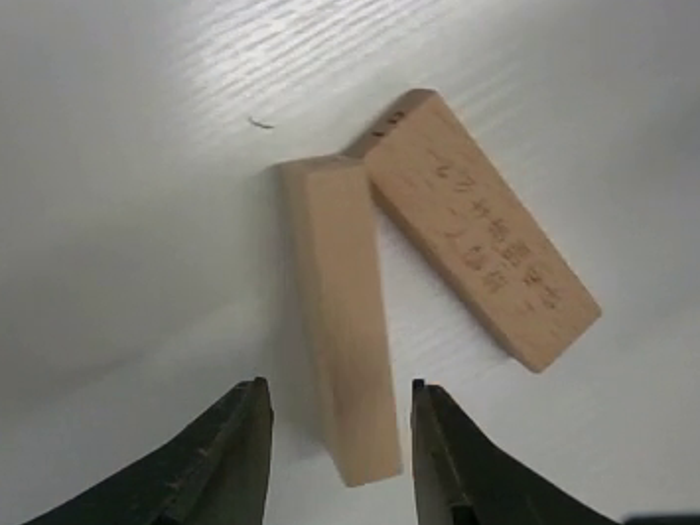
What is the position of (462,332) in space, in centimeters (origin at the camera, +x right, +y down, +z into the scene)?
(3.0, 1.9, 20.4)

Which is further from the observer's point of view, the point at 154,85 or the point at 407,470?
the point at 407,470

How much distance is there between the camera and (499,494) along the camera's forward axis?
0.283 ft

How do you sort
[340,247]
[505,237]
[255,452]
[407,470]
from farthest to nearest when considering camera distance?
1. [407,470]
2. [505,237]
3. [340,247]
4. [255,452]

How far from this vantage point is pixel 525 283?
191 millimetres

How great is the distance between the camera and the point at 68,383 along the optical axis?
0.18 meters

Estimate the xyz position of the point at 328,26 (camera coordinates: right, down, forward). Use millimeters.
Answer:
(-5, -53, 177)

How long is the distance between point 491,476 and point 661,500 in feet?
0.56

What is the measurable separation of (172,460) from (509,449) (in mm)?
138

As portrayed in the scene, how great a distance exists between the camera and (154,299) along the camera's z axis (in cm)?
18.1

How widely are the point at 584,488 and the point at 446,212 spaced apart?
10.4cm

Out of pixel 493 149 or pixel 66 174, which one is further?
pixel 493 149

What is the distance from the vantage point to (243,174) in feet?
0.59

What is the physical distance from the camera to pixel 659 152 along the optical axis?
0.21 meters

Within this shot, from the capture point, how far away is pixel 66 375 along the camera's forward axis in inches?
7.07

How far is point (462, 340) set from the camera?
0.20 meters

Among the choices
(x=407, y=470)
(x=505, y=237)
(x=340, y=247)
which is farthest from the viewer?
(x=407, y=470)

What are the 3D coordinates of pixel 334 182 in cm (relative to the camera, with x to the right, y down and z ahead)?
(-0.3, -1.6, 16.2)

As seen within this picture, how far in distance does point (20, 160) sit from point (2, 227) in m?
0.01

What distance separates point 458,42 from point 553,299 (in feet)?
0.22

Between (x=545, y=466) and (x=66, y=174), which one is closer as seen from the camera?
(x=66, y=174)

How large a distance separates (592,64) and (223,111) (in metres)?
0.09

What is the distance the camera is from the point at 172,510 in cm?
8.3
